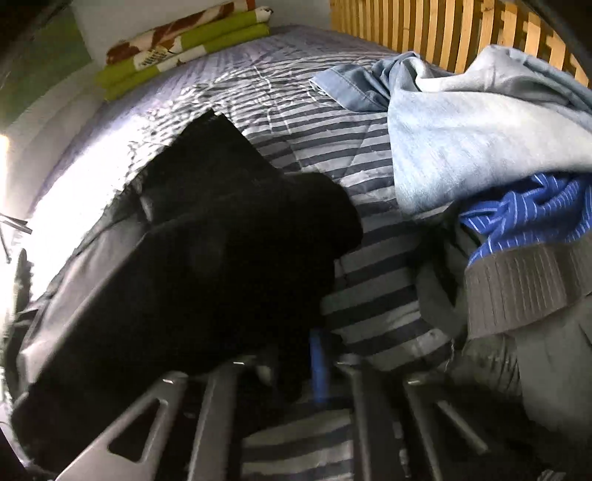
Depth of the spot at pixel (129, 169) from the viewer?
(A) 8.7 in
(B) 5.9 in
(A)
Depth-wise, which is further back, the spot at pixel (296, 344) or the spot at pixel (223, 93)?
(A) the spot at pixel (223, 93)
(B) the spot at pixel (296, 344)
(A)
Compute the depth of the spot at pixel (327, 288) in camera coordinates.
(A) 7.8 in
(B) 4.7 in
(B)
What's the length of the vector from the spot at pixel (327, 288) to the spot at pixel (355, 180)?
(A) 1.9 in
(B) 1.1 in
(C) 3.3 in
(C)
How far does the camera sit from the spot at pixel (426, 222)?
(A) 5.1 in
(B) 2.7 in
(A)
